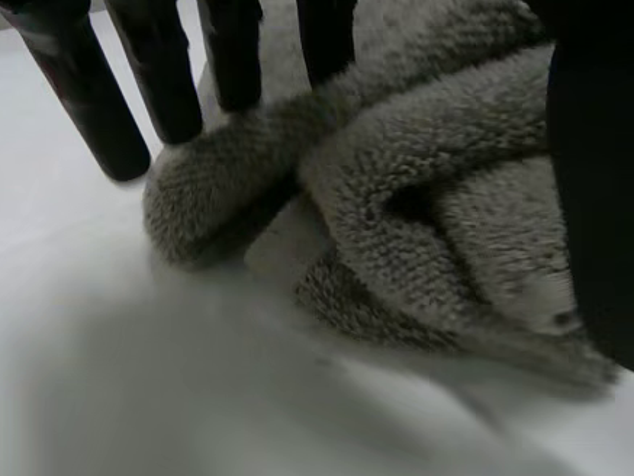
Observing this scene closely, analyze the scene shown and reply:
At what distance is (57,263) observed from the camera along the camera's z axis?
0.226m

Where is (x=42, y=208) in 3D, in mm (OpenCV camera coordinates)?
(-123, -13, 261)

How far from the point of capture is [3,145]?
0.326 metres

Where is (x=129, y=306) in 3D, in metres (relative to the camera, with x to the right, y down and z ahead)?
(-0.067, 0.025, 0.206)

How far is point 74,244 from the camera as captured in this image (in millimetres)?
237

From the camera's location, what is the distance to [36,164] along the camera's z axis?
0.301 meters

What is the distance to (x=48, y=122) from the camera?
13.94 inches

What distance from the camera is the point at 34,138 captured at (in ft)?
1.088

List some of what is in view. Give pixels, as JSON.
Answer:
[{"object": "towel", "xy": [453, 195]}]

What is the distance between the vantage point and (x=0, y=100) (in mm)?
402

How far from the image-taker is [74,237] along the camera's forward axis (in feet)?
0.790
